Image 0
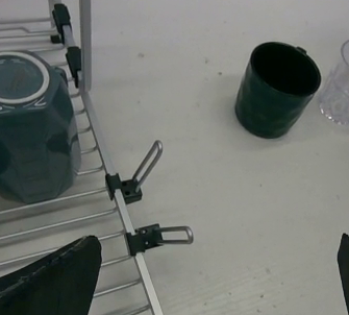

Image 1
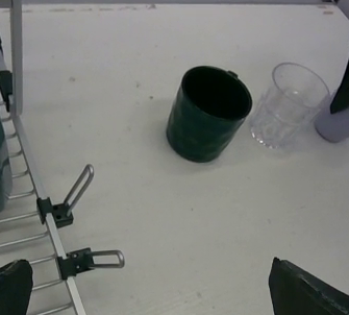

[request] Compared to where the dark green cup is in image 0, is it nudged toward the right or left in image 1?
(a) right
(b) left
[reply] (b) left
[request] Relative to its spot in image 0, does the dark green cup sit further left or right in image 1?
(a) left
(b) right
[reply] (a) left
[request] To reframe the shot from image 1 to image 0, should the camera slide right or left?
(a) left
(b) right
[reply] (a) left
